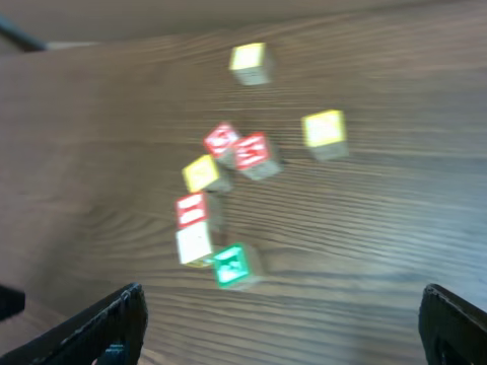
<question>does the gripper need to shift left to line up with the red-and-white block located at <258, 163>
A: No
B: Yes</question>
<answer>B</answer>
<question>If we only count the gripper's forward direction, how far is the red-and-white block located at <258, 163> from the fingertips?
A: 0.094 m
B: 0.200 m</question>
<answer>B</answer>
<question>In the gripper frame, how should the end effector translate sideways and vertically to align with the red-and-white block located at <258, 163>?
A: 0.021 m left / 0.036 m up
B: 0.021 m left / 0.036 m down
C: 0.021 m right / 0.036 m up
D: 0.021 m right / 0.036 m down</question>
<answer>B</answer>
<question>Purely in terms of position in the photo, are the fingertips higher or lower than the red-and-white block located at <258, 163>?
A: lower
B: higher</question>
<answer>A</answer>
